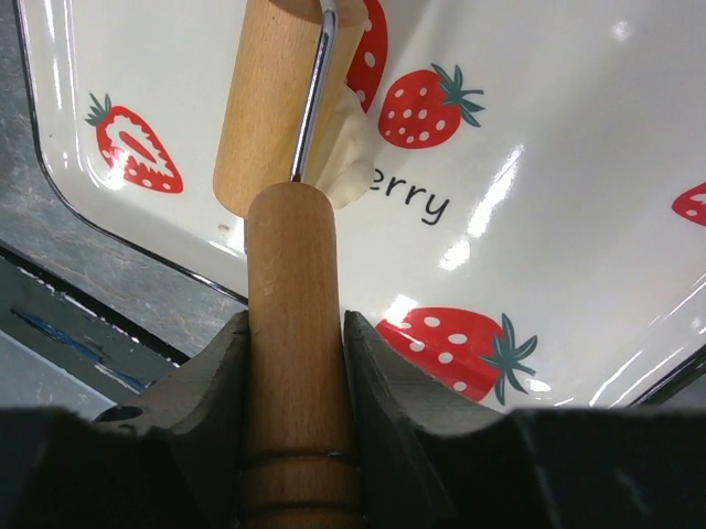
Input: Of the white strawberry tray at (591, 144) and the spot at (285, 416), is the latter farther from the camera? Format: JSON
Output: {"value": false}
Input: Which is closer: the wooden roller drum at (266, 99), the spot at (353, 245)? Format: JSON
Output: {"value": "wooden roller drum at (266, 99)"}
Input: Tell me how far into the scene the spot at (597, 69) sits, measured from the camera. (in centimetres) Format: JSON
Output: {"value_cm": 17.4}
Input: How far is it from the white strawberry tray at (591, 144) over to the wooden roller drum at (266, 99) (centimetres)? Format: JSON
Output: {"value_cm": 12.3}
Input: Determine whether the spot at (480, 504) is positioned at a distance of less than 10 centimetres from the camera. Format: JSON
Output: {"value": true}
